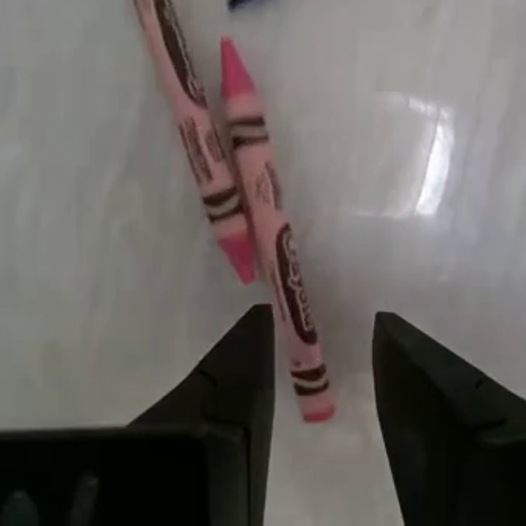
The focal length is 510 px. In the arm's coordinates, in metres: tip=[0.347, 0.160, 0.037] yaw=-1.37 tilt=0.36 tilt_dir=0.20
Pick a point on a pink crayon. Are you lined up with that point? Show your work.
Pink crayon: at (272, 263)
Going straight down, the gripper lands at: (321, 328)
Offset right in the image ≈ -0.011 m
Offset up in the image ≈ 0.015 m
Image right, in the arm's axes = (cos(yaw), sin(yaw)) = (cos(-1.37), sin(-1.37)) = (0.199, -0.980)
Image up, in the arm's axes = (-sin(yaw), cos(yaw)) = (0.980, 0.199)
Move = offset right × image right + offset up × image up = -0.011 × (0.199, -0.980) + 0.015 × (0.980, 0.199) = (0.013, 0.014) m
Target = tip + move = (0.347, 0.160) + (0.013, 0.014) = (0.360, 0.174) m
Length of the move = √(0.013² + 0.014²) = 0.019 m
Lined up (within 0.02 m)? 0.019 < 0.02, so yes
